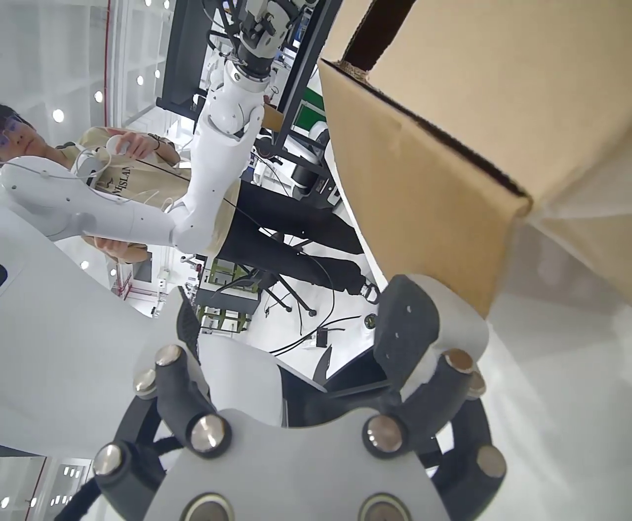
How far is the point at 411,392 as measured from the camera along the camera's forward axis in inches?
2.89

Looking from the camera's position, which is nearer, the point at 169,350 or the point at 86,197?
the point at 169,350

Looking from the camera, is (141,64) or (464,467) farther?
(141,64)

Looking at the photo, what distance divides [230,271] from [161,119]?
13.645ft

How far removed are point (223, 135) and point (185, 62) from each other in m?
0.398

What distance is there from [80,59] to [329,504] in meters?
6.146

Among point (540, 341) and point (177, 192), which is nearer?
point (540, 341)

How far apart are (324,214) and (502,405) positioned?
37.20 inches

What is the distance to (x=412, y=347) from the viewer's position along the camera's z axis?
0.272 ft

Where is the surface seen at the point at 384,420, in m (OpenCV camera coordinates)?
(0.018, 0.039, 0.057)

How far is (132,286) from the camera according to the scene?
4.226 m

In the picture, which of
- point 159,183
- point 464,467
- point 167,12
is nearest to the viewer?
point 464,467

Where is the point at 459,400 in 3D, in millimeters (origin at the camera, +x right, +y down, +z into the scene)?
(41, 39, 65)

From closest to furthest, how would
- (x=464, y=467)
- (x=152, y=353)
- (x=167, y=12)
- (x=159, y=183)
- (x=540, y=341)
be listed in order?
(x=464, y=467), (x=152, y=353), (x=540, y=341), (x=159, y=183), (x=167, y=12)

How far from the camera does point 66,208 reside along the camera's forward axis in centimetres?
38.2

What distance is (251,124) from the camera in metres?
0.462

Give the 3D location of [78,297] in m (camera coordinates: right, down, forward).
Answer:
(-0.306, 0.050, 0.295)

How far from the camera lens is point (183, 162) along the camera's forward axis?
3.143ft

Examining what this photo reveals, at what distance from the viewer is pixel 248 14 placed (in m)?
0.282

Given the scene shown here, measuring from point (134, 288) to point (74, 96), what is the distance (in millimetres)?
3505

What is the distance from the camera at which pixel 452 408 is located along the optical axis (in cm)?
6.3

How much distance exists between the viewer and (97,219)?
1.395 ft

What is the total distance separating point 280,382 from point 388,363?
40.8 centimetres
